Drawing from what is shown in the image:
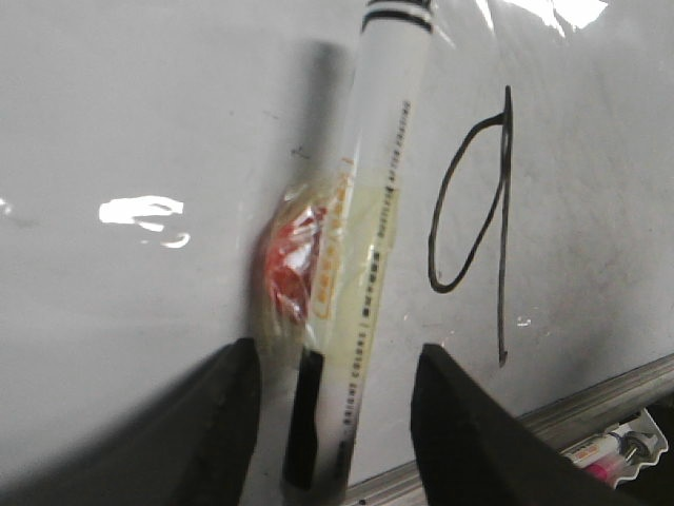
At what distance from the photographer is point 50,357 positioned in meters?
0.103

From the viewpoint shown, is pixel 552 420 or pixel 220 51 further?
pixel 552 420

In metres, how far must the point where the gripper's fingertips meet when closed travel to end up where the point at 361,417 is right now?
0.046

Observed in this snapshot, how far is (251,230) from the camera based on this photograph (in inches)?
4.90

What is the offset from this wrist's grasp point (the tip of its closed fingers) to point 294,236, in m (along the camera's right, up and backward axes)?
(-0.010, 0.032, -0.006)

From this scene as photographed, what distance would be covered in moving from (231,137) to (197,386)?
5.6 cm

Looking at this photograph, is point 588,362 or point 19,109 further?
point 588,362

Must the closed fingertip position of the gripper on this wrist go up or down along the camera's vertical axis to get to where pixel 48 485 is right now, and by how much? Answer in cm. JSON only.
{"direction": "down", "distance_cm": 1.8}

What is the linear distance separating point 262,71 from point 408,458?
127 mm

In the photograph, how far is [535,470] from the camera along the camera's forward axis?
69 mm

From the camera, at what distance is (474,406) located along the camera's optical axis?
0.281ft

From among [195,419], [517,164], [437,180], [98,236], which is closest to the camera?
[195,419]

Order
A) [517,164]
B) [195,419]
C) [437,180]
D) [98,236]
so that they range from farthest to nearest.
[517,164] > [437,180] > [98,236] > [195,419]

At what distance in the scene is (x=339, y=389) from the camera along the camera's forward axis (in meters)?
0.112

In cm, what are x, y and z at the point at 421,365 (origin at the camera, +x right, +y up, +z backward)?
(1.7, -2.6, -10.3)

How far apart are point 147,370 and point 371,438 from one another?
2.97 inches

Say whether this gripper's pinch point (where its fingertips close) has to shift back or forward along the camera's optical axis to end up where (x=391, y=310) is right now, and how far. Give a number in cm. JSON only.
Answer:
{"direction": "forward", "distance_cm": 4.0}

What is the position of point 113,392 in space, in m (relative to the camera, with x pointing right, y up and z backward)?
(-0.047, -0.034, -0.111)

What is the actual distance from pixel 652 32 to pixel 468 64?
125 millimetres

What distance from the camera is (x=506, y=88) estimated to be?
0.574 feet

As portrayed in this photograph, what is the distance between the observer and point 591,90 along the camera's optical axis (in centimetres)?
20.6

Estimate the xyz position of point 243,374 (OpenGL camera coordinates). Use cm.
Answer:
(-1.7, -2.6, -9.6)

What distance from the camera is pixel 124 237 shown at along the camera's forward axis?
0.108m

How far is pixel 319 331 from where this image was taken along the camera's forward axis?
0.368 ft

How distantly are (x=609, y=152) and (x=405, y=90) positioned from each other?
5.79 inches

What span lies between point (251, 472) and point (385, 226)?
73mm

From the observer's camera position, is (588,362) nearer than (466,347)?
No
